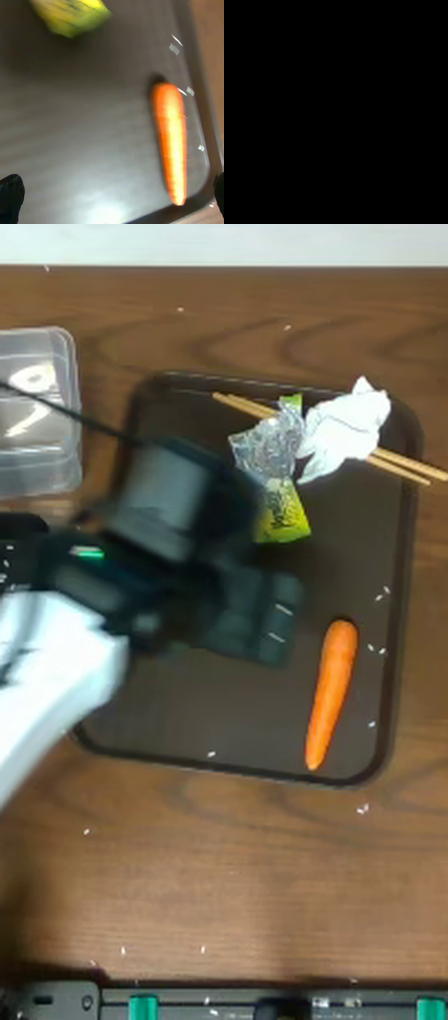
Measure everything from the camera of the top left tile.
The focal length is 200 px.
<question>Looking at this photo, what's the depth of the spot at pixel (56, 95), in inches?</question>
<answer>approx. 8.1 in</answer>
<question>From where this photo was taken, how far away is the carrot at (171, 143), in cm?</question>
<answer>approx. 21.6 cm</answer>
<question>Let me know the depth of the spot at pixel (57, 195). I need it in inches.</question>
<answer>approx. 8.2 in</answer>
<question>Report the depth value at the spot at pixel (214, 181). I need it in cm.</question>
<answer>approx. 24.4 cm</answer>
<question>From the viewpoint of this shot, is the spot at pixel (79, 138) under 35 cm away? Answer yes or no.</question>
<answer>yes</answer>
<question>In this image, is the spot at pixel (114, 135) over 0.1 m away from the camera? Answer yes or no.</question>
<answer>yes</answer>
